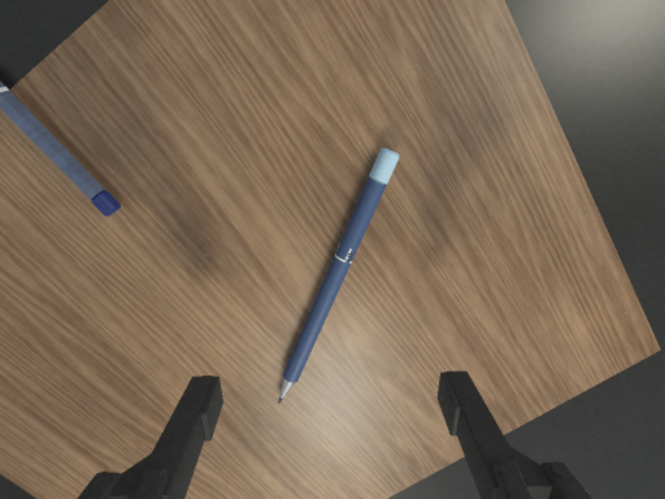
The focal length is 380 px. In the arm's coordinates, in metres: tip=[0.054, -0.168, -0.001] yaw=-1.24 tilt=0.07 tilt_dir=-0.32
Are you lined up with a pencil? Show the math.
Pencil: pixel (57, 152)
Where the gripper would land: (326, 332)
Error right in the image: about -0.107 m
Error up in the image: about 0.093 m
Image right, in the arm's axes = (cos(yaw), sin(yaw)) = (cos(-1.24), sin(-1.24)) = (0.325, -0.946)
Image up, in the arm's axes = (-sin(yaw), cos(yaw)) = (0.946, 0.325)
Move = error right * image right + error up * image up = -0.107 * (0.325, -0.946) + 0.093 * (0.946, 0.325) = (0.053, 0.131) m
Goal = tip + move = (0.054, -0.168) + (0.053, 0.131) = (0.107, -0.037) m
Distance to move = sqrt(0.053^2 + 0.131^2) = 0.141 m
Lined up (within 0.02 m)? 0.141 >= 0.02, so no
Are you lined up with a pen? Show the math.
Pen: pixel (339, 265)
Where the gripper would land: (326, 332)
Error right in the image: about 0.007 m
Error up in the image: about 0.041 m
Image right, in the arm's axes = (cos(yaw), sin(yaw)) = (cos(-1.24), sin(-1.24)) = (0.325, -0.946)
Image up, in the arm's axes = (-sin(yaw), cos(yaw)) = (0.946, 0.325)
Move = error right * image right + error up * image up = 0.007 * (0.325, -0.946) + 0.041 * (0.946, 0.325) = (0.041, 0.007) m
Goal = tip + move = (0.054, -0.168) + (0.041, 0.007) = (0.095, -0.161) m
Distance to move = sqrt(0.041^2 + 0.007^2) = 0.042 m
Lined up (within 0.02 m)? 0.042 >= 0.02, so no
